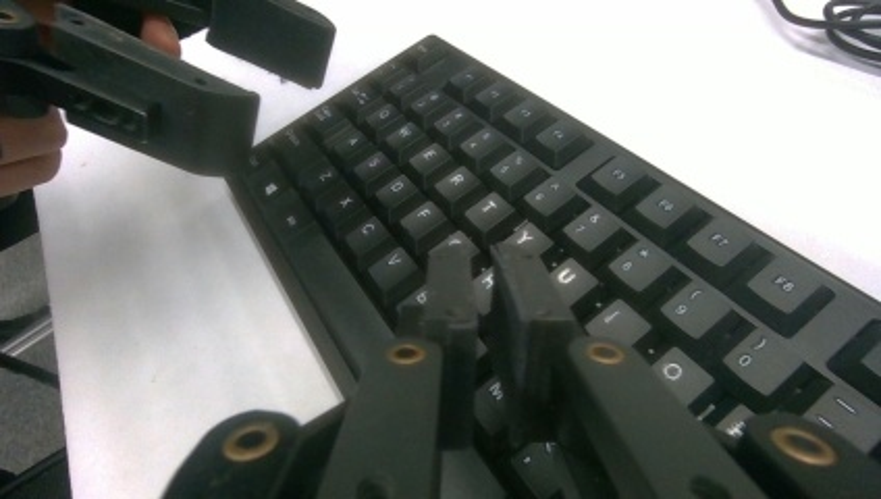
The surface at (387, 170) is 2.0 centimeters above the table.
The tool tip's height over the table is 4.7 centimeters.
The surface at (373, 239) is 2.0 centimeters above the table.
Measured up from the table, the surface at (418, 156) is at 2.1 centimeters.
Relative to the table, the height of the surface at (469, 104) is 2.0 centimeters.
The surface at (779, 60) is 0.0 centimeters above the table.
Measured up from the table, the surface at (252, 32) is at 6.1 centimeters.
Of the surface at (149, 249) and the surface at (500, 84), the surface at (149, 249) is lower.
